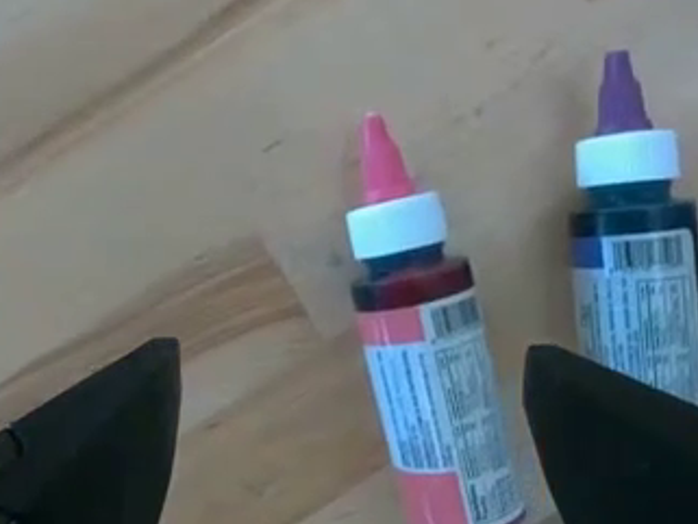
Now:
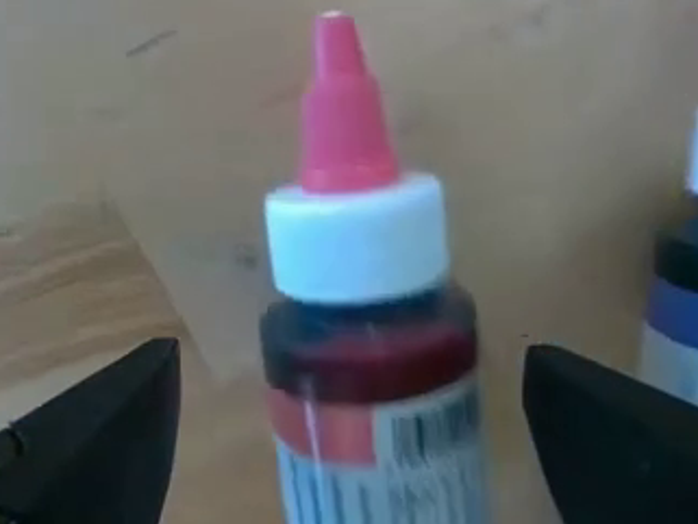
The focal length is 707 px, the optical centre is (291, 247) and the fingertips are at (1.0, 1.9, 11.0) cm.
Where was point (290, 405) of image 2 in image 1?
[370, 320]
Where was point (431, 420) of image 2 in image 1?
[451, 310]
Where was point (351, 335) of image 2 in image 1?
[400, 271]
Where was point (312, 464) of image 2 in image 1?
[387, 349]
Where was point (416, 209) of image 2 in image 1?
[426, 203]
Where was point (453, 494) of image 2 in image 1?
[471, 355]
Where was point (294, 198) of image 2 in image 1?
[361, 209]
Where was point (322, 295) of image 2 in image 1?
[382, 252]
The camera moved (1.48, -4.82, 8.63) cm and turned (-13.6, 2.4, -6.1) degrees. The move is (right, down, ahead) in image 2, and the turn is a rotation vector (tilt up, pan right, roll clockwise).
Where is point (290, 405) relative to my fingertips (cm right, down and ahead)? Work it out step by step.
Match in image 1: (370, 320)
Lens distortion: small
Without the rotation = (370, 320) rotated by (13.6, -2.4, 6.1) degrees = (341, 158)
Shift in y = 158 − 405 = -247 px
Pixels from centre = 158 − 247 = -89 px
Depth = (focal length × move down − pixels from centre × move ahead) / shift = (707 × (-4.82) − (-89) × 8.63) / (-247) = (-3407.74 − (-768.07)) / (-247) = -2639.67 / (-247) = 10.7 cm
Right of the camera = (x − centre x) × depth / focal length = (290 − 291) × 10.7 / 707 = 0.0 cm
Down from the camera = (y − centre y) × depth / focal length = (405 − 247) × 10.7 / 707 = 2.4 cm
From the fingertips = (right, down, depth) − fingertips = (0.0, 2.4, 10.7) − (1.0, 1.9, 11.0) = (-1.0, 0.5, -0.3) cm
Would closing now pinch that exact spot? yes
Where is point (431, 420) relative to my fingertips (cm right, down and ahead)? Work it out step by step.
Match in image 1: (451, 310)
Lens distortion: small
Without the rotation = (451, 310) rotated by (13.6, -2.4, 6.1) degrees = (422, 157)
Shift in y = 157 − 420 = -263 px
Pixels from centre = 157 − 247 = -90 px
Depth = (focal length × move down − pixels from centre × move ahead) / shift = (707 × (-4.82) − (-90) × 8.63) / (-263) = (-3407.74 − (-776.7)) / (-263) = -2631.04 / (-263) = 10.0 cm
Right of the camera = (x − centre x) × depth / focal length = (431 − 291) × 10.0 / 707 = 2.0 cm
Down from the camera = (y − centre y) × depth / focal length = (420 − 247) × 10.0 / 707 = 2.4 cm
From the fingertips = (right, down, depth) − fingertips = (2.0, 2.4, 10.0) − (1.0, 1.9, 11.0) = (1.0, 0.5, -1.0) cm
Would closing now pinch that exact spot? yes
